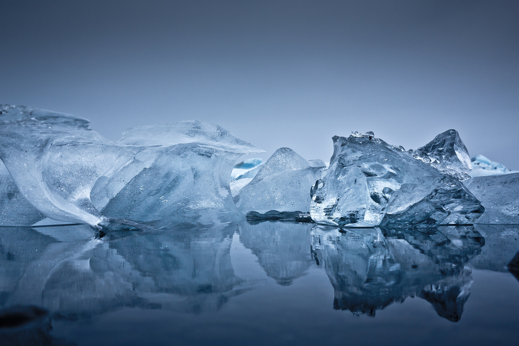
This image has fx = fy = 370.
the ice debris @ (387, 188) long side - 68 centimetres
